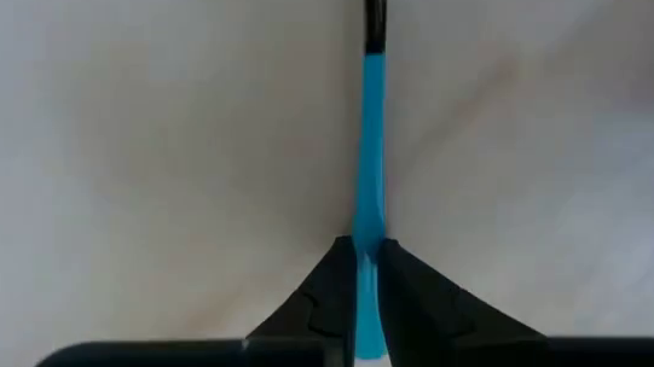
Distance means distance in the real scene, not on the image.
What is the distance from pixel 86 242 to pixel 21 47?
4.9 centimetres

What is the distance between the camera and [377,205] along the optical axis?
4.03 inches

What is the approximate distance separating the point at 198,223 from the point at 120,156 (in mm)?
25

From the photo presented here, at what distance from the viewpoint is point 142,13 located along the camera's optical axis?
74mm

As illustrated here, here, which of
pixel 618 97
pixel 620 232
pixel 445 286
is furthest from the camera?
pixel 620 232

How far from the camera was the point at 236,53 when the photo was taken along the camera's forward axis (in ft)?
0.263

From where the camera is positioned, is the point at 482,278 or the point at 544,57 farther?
the point at 482,278

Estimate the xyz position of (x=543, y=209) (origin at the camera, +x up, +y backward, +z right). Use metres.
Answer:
(-0.008, -0.115, 0.064)

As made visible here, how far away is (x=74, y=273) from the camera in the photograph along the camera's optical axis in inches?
4.16

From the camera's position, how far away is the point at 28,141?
3.33 inches

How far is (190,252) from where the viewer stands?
10.7 centimetres

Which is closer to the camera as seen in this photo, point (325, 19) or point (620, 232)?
point (325, 19)

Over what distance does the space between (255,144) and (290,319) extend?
43 millimetres

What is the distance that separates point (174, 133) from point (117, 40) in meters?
0.022

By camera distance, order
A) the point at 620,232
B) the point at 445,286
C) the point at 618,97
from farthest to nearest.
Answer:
1. the point at 620,232
2. the point at 618,97
3. the point at 445,286

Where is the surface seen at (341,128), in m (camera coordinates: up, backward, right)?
(0.013, -0.092, 0.003)

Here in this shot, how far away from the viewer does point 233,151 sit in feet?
0.302

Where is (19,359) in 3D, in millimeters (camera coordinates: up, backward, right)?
(-55, -120, -96)

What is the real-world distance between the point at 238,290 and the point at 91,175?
51 millimetres

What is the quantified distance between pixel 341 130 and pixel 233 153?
2.6 cm

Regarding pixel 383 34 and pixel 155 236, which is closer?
pixel 383 34

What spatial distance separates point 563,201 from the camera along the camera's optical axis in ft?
0.375

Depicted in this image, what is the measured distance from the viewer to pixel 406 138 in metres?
0.096
